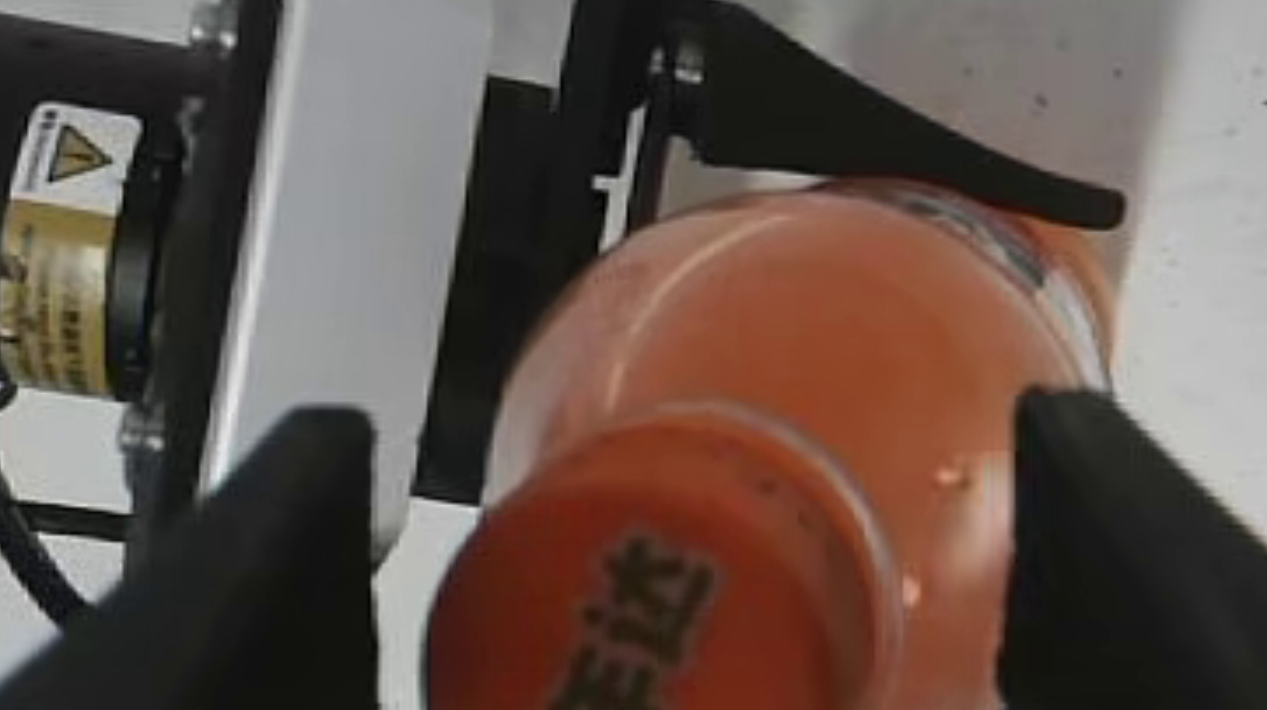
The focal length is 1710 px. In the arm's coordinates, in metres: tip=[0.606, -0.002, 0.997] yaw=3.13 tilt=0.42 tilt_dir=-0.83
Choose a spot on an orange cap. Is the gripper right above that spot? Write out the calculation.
Orange cap: pixel (652, 627)
Where the gripper would land: (694, 523)
Offset right in the image ≈ 0.001 m
Offset up in the image ≈ -0.002 m
Image right, in the arm's axes = (cos(yaw), sin(yaw)) = (cos(3.13), sin(3.13)) = (-1.000, 0.012)
Image up, in the arm's axes = (-sin(yaw), cos(yaw)) = (-0.012, -1.000)
Move = offset right * image right + offset up * image up = 0.001 * (-1.000, 0.012) + (-0.002) * (-0.012, -1.000) = (-0.001, 0.002) m
Goal = tip + move = (0.606, -0.002) + (-0.001, 0.002) = (0.605, 0.000) m
Length of the move = sqrt((-0.001)^2 + 0.002^2) = 0.002 m
Lined up (within 0.02 m)? 0.002 < 0.02, so yes
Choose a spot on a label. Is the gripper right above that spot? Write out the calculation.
Label: pixel (78, 155)
Where the gripper would land: (694, 523)
Offset right in the image ≈ -0.113 m
Offset up in the image ≈ 0.012 m
Image right, in the arm's axes = (cos(yaw), sin(yaw)) = (cos(3.13), sin(3.13)) = (-1.000, 0.012)
Image up, in the arm's axes = (-sin(yaw), cos(yaw)) = (-0.012, -1.000)
Move = offset right * image right + offset up * image up = -0.113 * (-1.000, 0.012) + 0.012 * (-0.012, -1.000) = (0.113, -0.013) m
Goal = tip + move = (0.606, -0.002) + (0.113, -0.013) = (0.719, -0.015) m
Length of the move = sqrt(0.113^2 + (-0.013)^2) = 0.114 m
Lined up (within 0.02 m)? 0.114 >= 0.02, so no
